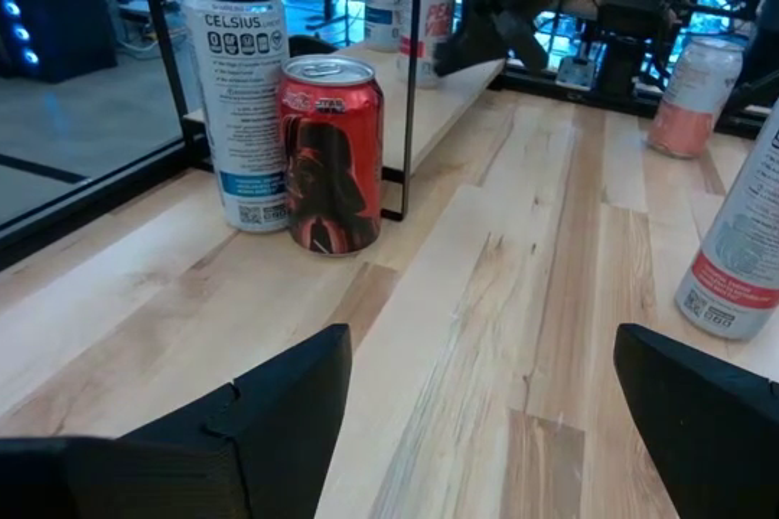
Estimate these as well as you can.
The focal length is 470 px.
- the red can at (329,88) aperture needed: 60mm
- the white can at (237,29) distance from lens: 254mm
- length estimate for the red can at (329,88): 131mm
